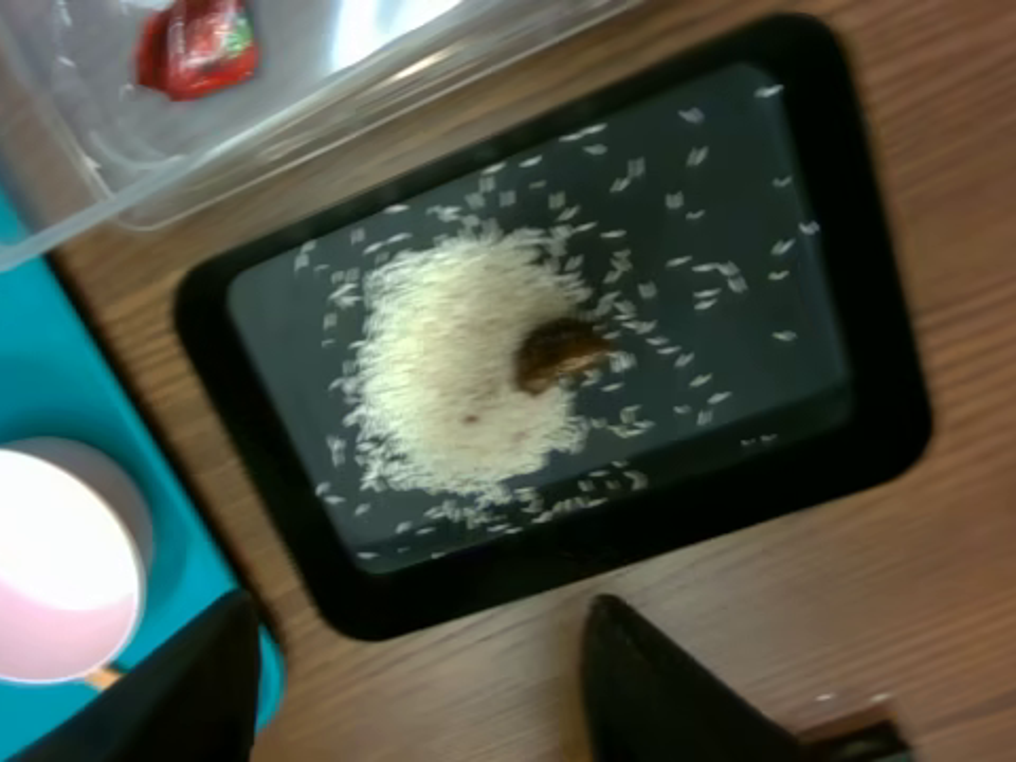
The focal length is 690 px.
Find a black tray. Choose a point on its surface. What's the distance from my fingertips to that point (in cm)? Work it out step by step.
Where the fingertips would meet: at (415, 631), depth ~ 9.5 cm
Black tray: at (826, 430), depth ~ 31.0 cm
Forward = object depth - fingertip depth = 31.0 - 9.5 = 21.5 cm
Right of the fingertips ~ 18.6 cm
Down from the fingertips ~ -1.1 cm
Total distance = sqrt(forward**2 + right**2 + down**2) = sqrt(21.5**2 + 18.6**2 + (-1.1)**2) = 28.5 cm
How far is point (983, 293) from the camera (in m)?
0.29
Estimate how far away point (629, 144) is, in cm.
28.2
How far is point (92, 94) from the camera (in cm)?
28.4
